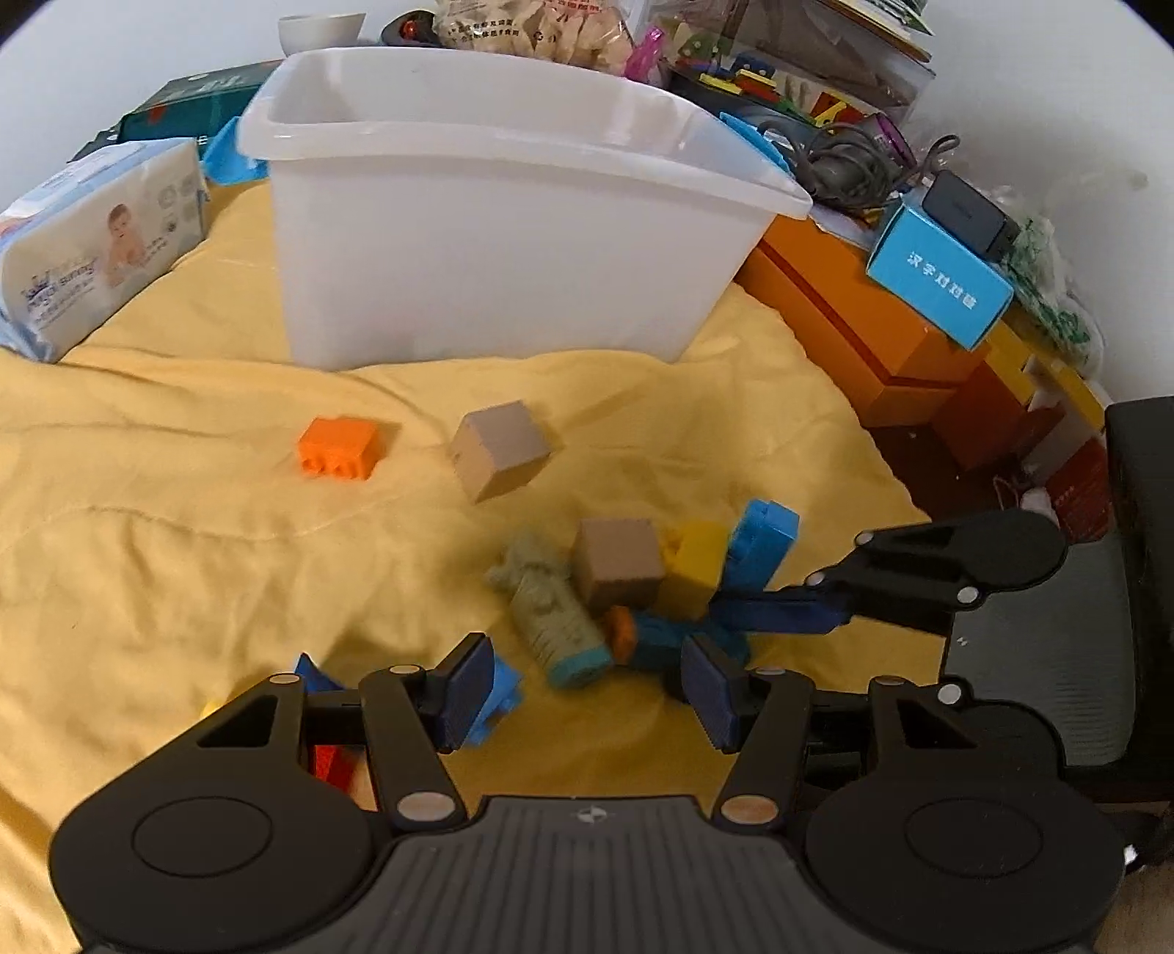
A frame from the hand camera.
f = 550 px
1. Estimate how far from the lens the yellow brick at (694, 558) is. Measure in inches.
The depth is 8 inches.
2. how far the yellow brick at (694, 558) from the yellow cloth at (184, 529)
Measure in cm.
They're about 20 centimetres apart.
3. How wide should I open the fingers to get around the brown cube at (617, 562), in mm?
That'd be about 35 millimetres.
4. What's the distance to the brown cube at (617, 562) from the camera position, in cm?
20 centimetres from the camera.
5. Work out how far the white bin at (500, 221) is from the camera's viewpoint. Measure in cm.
Estimated at 20 centimetres.
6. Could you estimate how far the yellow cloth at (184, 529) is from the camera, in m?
Estimated at 0.18 metres.
